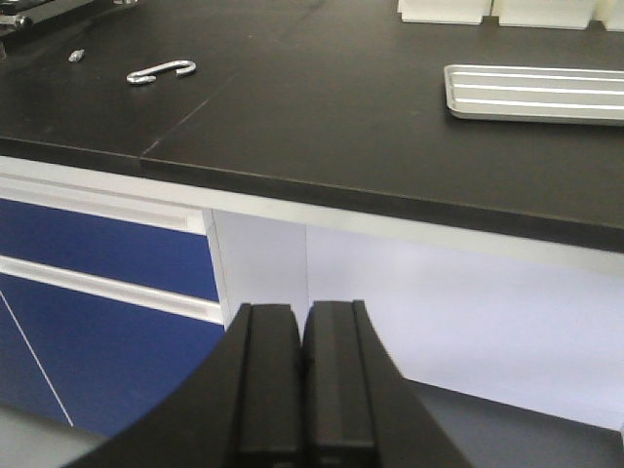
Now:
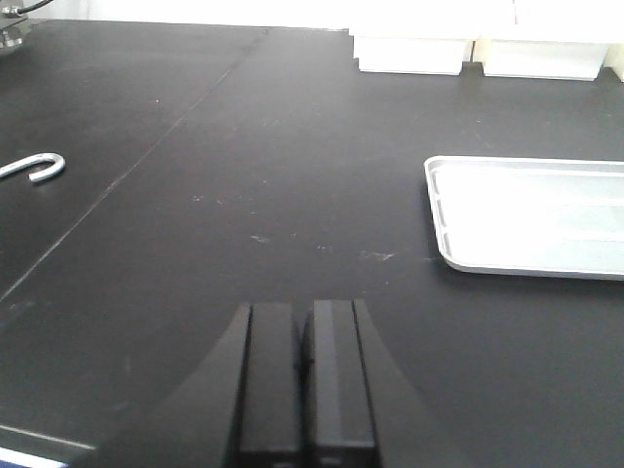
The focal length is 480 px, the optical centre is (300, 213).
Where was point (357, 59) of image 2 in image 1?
[400, 13]
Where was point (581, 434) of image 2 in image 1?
[515, 176]
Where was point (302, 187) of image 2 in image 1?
[358, 82]
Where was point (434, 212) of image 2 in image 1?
[448, 93]
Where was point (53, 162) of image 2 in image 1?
[188, 65]
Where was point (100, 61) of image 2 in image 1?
[200, 13]
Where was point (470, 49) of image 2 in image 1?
[489, 6]
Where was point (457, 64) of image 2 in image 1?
[478, 17]
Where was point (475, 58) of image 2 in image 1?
[493, 13]
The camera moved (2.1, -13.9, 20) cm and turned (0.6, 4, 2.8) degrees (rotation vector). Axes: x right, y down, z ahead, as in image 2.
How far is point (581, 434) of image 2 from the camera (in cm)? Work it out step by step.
In image 1: (515, 176)
Lens distortion: small
Without the rotation = (515, 176) rotated by (-0.6, -4, -2.8) degrees = (474, 173)
Parallax in y = 173 - 434 = -261 px
Pixels from centre = 173 - 213 = -40 px
Depth = (focal length * move down - pixels from centre * move ahead) / parallax = (480 * (-13.9) - (-40) * 20) / (-261) = (-6672 - (-800)) / (-261) = -5872 / (-261) = 22.5 cm
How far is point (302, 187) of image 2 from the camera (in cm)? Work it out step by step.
In image 1: (358, 82)
Lens distortion: small
Without the rotation = (358, 82) rotated by (-0.6, -4, -2.8) degrees = (318, 86)
Parallax in y = 86 - 187 = -101 px
Pixels from centre = 86 - 213 = -127 px
Depth = (focal length * move down - pixels from centre * move ahead) / parallax = (480 * (-13.9) - (-127) * 20) / (-101) = (-6672 - (-2540)) / (-101) = -4132 / (-101) = 40.9 cm
